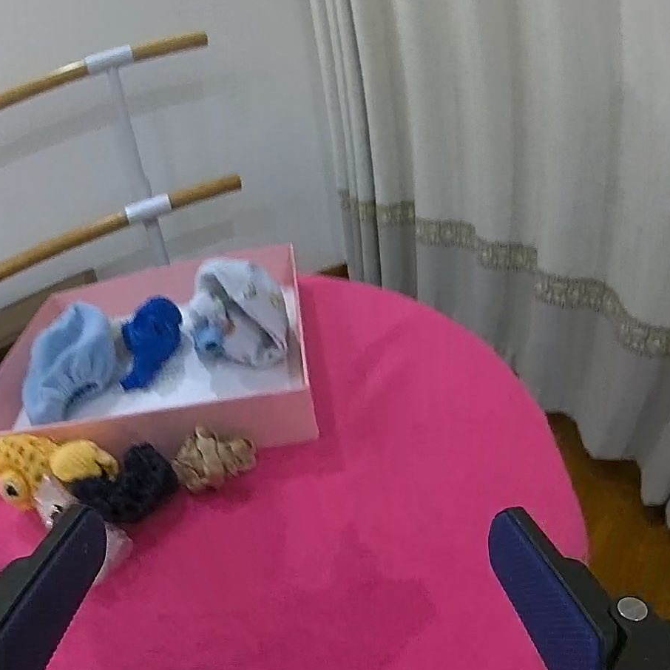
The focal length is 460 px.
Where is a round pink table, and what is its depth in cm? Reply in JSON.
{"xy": [300, 644], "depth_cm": 19.5}
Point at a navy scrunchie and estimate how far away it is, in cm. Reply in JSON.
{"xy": [134, 489], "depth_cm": 26.1}
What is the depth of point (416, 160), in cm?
116.9
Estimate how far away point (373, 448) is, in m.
0.29
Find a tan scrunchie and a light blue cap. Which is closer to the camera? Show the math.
Tan scrunchie: pixel (219, 463), depth: about 26.9 cm
Light blue cap: pixel (71, 363), depth: about 34.9 cm
Depths: 26.9 < 34.9
Answer: tan scrunchie
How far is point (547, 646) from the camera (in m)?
0.07
